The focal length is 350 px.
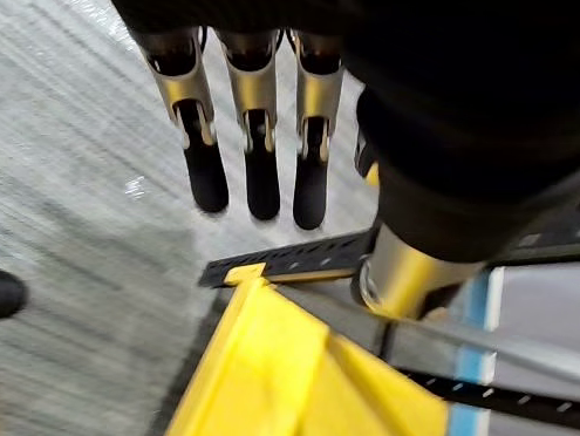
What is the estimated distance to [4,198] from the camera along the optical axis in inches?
19.39

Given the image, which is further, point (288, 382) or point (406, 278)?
point (288, 382)

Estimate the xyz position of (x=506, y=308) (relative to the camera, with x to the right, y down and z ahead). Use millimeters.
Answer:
(595, 249, 940)

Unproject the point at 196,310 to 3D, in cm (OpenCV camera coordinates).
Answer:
(-15.9, 15.8, 60.9)

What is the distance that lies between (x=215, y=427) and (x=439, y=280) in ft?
1.181

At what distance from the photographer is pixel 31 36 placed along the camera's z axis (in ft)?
1.800

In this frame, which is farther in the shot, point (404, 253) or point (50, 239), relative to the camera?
point (50, 239)

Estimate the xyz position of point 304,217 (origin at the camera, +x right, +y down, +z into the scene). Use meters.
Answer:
(0.007, 0.000, 0.162)

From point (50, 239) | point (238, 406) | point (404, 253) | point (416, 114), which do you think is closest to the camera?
point (416, 114)

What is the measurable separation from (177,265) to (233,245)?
109 mm

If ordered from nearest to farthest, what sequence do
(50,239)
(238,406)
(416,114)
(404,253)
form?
(416,114)
(404,253)
(238,406)
(50,239)

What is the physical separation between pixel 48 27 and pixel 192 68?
1.984 feet

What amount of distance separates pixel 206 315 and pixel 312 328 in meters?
0.226

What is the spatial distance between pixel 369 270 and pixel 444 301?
0.031 m

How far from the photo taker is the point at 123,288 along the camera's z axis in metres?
0.555

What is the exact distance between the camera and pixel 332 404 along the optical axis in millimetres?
463

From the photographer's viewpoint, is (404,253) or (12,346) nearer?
(404,253)

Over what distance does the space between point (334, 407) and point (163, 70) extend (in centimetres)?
47.0

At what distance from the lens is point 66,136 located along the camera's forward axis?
54.6cm

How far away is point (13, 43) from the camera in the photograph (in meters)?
0.536

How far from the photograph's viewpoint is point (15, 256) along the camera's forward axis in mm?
486

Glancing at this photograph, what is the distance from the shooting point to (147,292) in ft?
1.876

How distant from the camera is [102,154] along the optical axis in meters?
0.566
